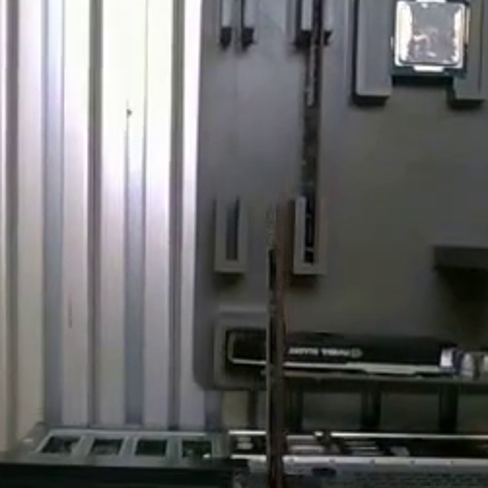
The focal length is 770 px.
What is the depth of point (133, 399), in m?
0.379
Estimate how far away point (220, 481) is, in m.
0.243
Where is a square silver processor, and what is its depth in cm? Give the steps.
Location: (428, 24)
Edge pixels: (395, 34), (465, 34)
Apparent span = 465 − 395 = 70 px
Actual span ≈ 3.3 cm
Depth = focal length × actual span / apparent span = 770 × 3.3 / 70 = 36.3 cm
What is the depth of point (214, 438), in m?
0.363
